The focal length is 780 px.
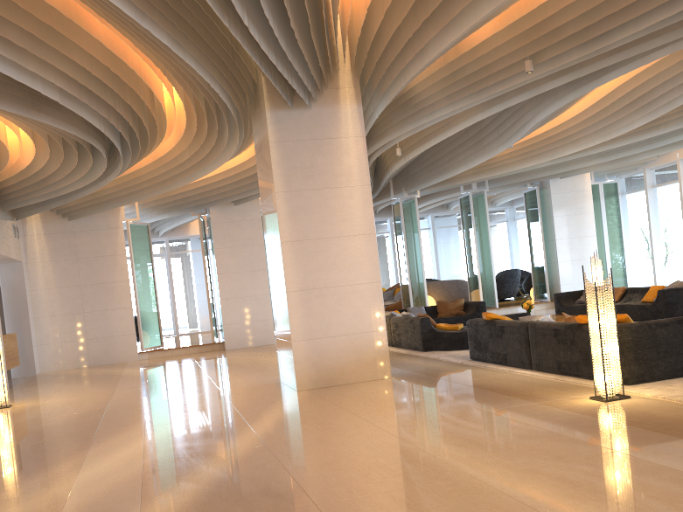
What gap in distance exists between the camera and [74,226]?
18537 millimetres

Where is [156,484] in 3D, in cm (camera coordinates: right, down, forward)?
(-131, 161, 537)

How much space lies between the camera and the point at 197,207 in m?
19.2

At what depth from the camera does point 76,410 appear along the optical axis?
33.3 feet

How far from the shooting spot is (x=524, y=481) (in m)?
4.43

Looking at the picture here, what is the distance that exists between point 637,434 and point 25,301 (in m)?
15.4

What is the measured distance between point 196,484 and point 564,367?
4606 mm

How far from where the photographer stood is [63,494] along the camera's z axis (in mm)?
5351

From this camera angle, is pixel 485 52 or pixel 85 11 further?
pixel 485 52

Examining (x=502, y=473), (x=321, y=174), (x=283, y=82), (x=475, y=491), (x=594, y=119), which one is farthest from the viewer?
(x=594, y=119)

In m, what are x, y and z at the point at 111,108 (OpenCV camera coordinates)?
(-2.89, -1.84, 9.86)

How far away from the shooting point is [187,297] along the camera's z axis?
2632 centimetres

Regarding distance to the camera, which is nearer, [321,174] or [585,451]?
[585,451]

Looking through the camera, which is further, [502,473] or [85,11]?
[85,11]

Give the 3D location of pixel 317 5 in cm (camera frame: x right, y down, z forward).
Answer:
(-29, -304, 967)

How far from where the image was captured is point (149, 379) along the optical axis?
13.4 metres

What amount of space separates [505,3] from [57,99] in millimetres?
4632

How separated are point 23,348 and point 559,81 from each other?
1320 cm

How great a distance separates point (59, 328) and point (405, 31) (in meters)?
13.2

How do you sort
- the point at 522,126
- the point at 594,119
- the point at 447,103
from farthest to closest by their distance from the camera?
the point at 594,119, the point at 522,126, the point at 447,103

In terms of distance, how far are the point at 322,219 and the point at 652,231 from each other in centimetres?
1421

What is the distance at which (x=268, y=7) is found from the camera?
22.5ft

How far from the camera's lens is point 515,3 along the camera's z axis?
8.36 meters
